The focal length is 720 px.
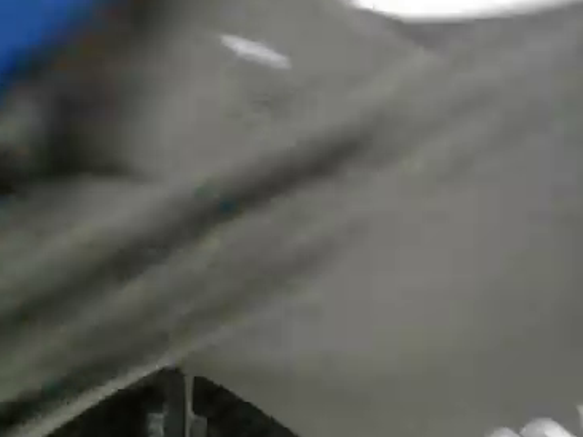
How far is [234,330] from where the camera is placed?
0.448ft

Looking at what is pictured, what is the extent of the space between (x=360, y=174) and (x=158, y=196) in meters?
0.036

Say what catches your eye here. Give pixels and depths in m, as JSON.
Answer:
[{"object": "dark cloth", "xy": [427, 292], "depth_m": 0.138}]

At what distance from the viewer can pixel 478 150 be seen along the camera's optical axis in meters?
0.130

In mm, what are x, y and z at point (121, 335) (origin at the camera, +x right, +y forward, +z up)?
(-32, 134, -22)

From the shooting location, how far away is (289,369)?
140 mm

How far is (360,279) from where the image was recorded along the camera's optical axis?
13.6 centimetres

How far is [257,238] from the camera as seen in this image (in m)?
0.131

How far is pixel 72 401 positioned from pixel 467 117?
0.092 meters

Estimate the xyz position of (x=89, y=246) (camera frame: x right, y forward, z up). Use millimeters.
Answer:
(-36, 125, -5)

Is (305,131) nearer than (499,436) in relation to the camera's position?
Yes

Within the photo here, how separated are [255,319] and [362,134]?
0.040 meters

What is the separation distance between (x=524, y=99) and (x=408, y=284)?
0.038 metres

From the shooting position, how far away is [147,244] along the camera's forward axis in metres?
0.127

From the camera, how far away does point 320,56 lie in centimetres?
12.3

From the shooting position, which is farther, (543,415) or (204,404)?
(543,415)

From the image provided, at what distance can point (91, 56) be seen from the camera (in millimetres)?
120
